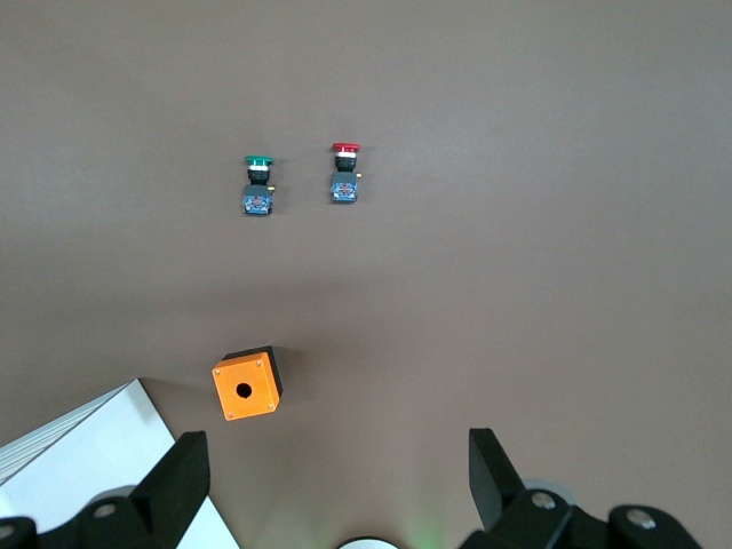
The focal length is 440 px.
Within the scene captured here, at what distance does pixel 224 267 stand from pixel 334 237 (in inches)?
6.57

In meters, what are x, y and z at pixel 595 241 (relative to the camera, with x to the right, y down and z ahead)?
(0.331, -0.050, 0.643)

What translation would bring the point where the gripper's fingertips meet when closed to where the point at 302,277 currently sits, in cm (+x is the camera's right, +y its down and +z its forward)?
(-8.6, -5.8, 48.6)

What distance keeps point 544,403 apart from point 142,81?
29.61 inches

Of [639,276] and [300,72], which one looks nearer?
[300,72]

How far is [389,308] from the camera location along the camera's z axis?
65.8 centimetres

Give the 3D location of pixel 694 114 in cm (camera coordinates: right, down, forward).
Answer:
(45.7, -22.6, 61.4)

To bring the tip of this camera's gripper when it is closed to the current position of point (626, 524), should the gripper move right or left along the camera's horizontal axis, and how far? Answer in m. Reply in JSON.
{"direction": "right", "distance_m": 0.066}

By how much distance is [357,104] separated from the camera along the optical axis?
611 mm

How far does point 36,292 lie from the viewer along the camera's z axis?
0.65 meters

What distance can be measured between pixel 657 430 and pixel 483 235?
0.42 m

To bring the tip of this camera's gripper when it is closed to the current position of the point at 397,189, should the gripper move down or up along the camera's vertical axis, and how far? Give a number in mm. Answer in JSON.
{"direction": "up", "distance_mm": 183}

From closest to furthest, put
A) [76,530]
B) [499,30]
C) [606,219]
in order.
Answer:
1. [76,530]
2. [499,30]
3. [606,219]

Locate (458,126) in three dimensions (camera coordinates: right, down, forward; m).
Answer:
(0.125, -0.209, 0.616)

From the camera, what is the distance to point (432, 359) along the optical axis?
67.1cm

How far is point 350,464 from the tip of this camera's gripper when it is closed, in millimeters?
587

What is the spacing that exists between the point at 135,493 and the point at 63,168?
2.174ft

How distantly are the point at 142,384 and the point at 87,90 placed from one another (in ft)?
1.41

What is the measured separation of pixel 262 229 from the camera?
25.12 inches

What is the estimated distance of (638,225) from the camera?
0.64 meters

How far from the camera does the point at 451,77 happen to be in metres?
0.60

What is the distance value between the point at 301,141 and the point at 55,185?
0.36 meters

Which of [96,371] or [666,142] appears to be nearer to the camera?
[666,142]

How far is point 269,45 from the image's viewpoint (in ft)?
1.96

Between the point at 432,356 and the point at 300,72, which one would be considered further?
the point at 432,356

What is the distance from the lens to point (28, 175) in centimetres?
62.3

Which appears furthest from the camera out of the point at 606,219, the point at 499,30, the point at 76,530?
the point at 606,219
